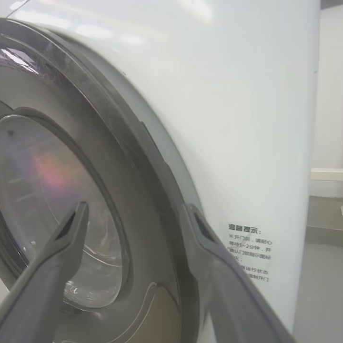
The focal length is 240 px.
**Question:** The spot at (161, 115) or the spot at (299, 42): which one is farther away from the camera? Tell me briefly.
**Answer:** The spot at (161, 115) is further.

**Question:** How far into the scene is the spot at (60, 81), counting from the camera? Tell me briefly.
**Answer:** Close to 158 millimeters.

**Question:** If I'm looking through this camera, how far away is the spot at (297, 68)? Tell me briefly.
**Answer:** It's 141 millimeters away.

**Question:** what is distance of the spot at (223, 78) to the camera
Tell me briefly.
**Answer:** About 157 millimeters from the camera.

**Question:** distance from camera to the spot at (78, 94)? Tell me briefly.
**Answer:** Roughly 154 millimeters.

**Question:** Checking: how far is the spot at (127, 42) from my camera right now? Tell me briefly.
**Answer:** 174 millimeters or so.

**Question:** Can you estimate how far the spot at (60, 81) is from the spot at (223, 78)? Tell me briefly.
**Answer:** Around 109 millimeters.

